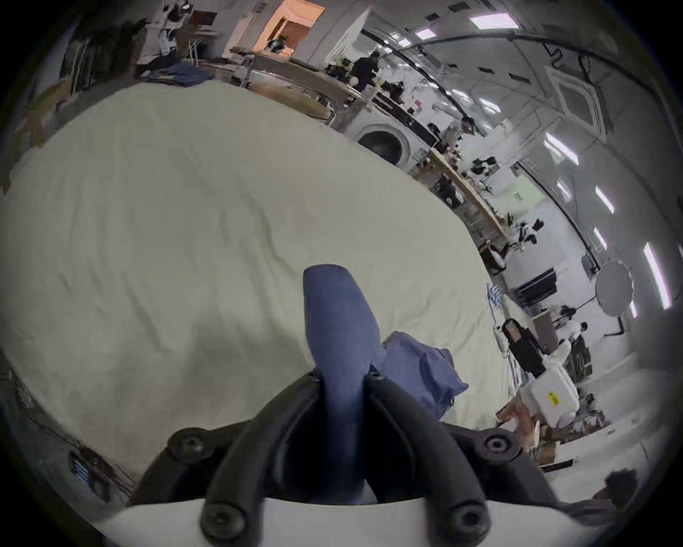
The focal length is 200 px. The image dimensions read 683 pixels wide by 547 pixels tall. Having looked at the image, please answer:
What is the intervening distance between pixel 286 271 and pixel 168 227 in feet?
0.61

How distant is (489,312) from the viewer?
28.43 inches

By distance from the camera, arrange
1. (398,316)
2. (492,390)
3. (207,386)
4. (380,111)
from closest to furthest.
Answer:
(207,386) → (398,316) → (492,390) → (380,111)

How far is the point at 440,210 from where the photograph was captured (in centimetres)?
100.9

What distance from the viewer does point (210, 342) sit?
7.42 inches

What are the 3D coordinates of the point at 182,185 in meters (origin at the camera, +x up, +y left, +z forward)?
(0.146, 0.261, 0.244)

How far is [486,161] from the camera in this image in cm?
308.1

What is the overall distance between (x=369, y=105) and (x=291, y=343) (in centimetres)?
140.1

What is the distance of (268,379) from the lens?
8.09 inches

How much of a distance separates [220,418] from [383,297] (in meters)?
0.33

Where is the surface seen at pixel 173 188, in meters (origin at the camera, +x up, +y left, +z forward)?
(0.138, 0.270, 0.232)

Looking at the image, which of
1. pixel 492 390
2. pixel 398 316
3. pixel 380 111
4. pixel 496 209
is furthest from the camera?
pixel 496 209

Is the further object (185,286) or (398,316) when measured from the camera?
(398,316)

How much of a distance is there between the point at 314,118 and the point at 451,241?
1266 mm

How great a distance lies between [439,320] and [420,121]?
4.426ft

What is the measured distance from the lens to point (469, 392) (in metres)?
0.40

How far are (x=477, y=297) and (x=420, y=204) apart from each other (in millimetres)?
474

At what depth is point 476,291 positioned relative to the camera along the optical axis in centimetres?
72.3

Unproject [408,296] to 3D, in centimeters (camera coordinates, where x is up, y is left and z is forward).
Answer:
(-4.9, -14.7, 43.0)

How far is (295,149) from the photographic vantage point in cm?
49.1

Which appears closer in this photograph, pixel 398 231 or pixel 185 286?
pixel 185 286

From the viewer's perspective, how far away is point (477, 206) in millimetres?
1605
